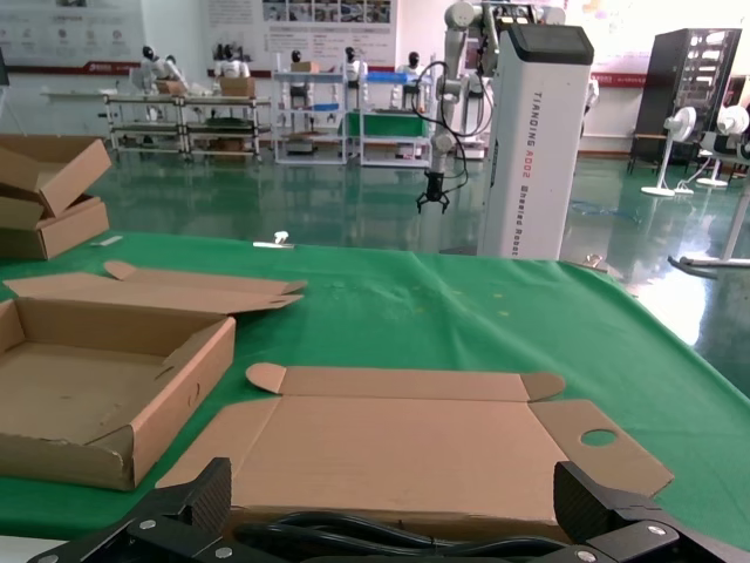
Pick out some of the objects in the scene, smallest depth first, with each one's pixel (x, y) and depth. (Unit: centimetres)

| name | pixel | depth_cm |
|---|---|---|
| open brown cardboard box | [463, 455] | 32.6 |
| open brown cardboard box | [100, 375] | 44.5 |
| open brown cardboard box | [45, 210] | 71.1 |
| white robot cabinet | [538, 67] | 139.8 |
| white fan | [680, 127] | 410.3 |
| black server rack | [687, 67] | 458.9 |
| green storage bin | [376, 124] | 491.8 |
| open brown cardboard box | [240, 87] | 521.3 |
| metal shelf rack | [422, 147] | 525.8 |
| metal shelf rack | [251, 133] | 531.4 |
| metal shelf rack | [281, 136] | 538.0 |
| wall poster | [321, 31] | 551.4 |
| metal shelf rack | [117, 127] | 569.1 |
| wall poster | [50, 36] | 577.3 |

